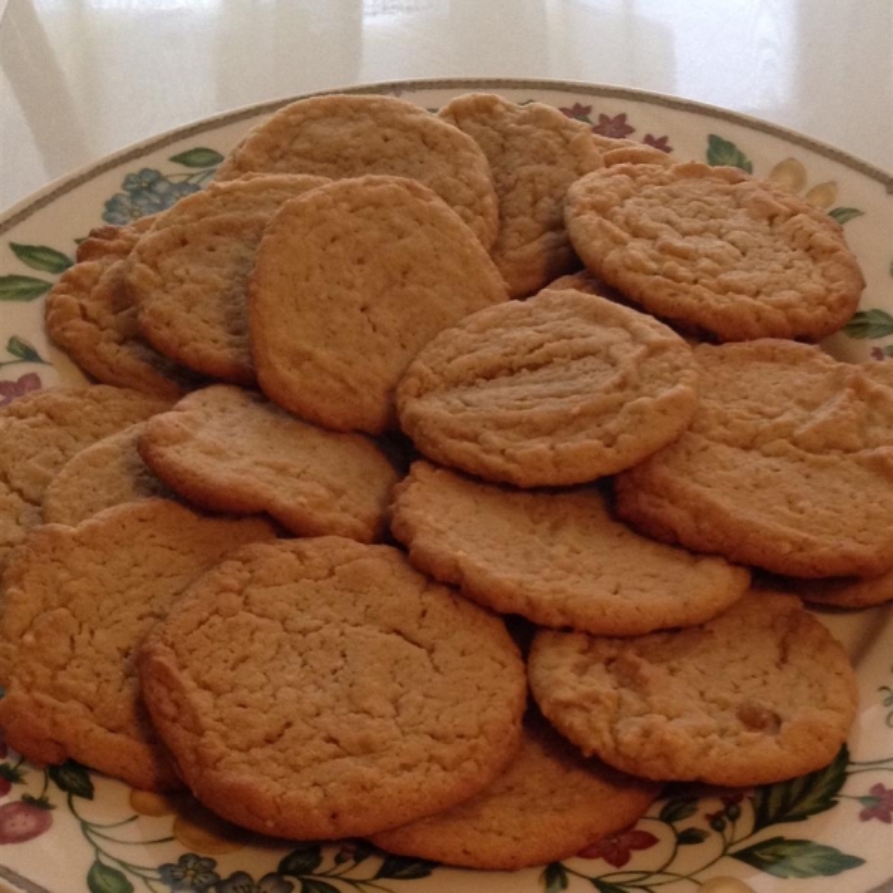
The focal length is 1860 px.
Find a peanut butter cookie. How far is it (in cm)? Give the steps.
Position in the image: (331, 689)
Edge pixels: (140, 671), (521, 710)
Apparent size = √((521 − 140)² + (710 − 671)²) = 383 px
Actual size ≈ 7.3 cm
Depth = focal length × actual size ÷ apparent size = 1860 × 7.3 ÷ 383 = 35.5 cm
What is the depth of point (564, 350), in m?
0.40
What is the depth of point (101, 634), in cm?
36.9
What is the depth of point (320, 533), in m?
0.38
